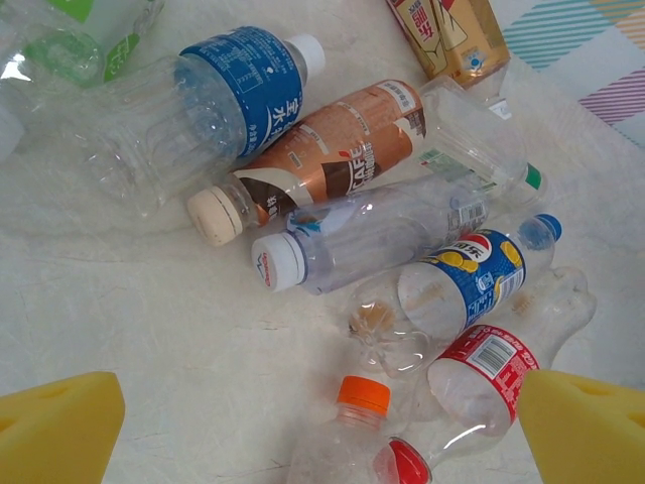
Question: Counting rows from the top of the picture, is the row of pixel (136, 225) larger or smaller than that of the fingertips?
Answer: smaller

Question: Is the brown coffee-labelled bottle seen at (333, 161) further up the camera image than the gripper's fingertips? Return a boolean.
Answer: true

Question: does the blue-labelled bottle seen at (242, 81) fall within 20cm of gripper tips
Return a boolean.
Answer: true

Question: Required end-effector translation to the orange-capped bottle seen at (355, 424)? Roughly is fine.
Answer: right: 2cm, then down: 12cm, then forward: 9cm

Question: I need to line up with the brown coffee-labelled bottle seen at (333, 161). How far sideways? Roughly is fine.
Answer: right: 1cm

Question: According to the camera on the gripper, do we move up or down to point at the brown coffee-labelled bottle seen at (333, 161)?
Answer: up

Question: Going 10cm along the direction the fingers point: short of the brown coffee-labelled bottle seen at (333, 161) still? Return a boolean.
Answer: true

